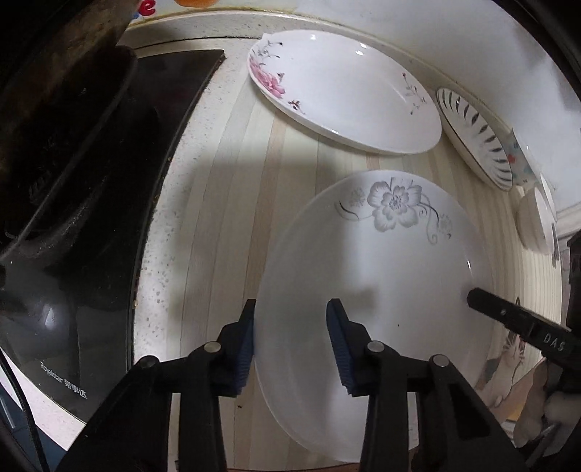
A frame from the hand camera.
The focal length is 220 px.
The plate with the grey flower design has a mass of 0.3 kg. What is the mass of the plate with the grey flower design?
0.3 kg

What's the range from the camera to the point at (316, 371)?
I'd say 11.7 cm.

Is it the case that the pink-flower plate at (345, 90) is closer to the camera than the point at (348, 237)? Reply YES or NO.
NO

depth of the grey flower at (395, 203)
Its depth is about 14.9 cm.

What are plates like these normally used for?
They are used for serving and eating food.

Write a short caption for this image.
Robot gripper over a floral plate

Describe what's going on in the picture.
A black gripper reaches over a white plate on a wooden-looking surface, with more dishes at the top and right and a shiny black object on the left.

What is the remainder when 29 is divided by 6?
The remainder is 5, because 6 times 4 is 24.

